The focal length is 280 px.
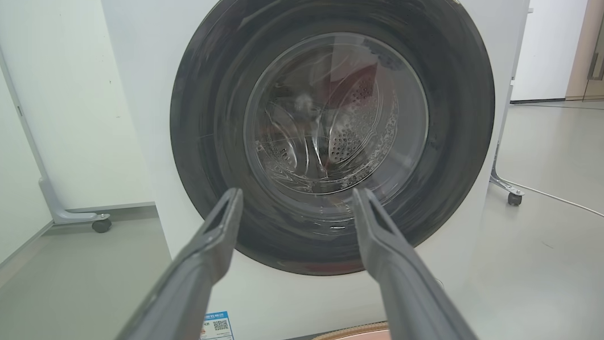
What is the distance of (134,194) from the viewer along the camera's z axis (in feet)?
3.798

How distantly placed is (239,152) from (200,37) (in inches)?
6.40

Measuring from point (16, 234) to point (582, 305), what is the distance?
69.48 inches

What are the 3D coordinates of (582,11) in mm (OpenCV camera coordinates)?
(3128, -1774, 3050)

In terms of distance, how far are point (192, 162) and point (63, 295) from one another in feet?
2.591

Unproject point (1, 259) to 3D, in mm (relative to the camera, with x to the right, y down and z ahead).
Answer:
(-947, 278, 788)

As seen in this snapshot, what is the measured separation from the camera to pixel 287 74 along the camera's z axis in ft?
1.345

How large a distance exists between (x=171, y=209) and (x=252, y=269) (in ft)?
0.601

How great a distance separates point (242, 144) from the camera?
426 millimetres

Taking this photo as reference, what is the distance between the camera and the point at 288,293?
0.542 m

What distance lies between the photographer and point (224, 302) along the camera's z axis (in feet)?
1.735

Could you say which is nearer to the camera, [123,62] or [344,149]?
[123,62]

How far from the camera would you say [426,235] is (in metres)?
0.510

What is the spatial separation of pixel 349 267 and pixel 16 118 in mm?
1229

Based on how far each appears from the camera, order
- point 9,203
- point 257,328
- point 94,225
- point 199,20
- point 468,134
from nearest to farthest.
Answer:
1. point 199,20
2. point 468,134
3. point 257,328
4. point 9,203
5. point 94,225

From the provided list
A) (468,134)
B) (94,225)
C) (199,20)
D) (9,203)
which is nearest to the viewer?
(199,20)

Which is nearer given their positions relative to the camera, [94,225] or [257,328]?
[257,328]

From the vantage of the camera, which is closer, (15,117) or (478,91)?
(478,91)

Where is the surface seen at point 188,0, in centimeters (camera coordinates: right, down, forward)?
(-14.6, -21.9, 36.3)

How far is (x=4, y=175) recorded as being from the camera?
84.9cm

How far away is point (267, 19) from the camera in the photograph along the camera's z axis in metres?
0.351

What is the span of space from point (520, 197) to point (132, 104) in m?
1.431

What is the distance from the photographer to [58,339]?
2.077 feet
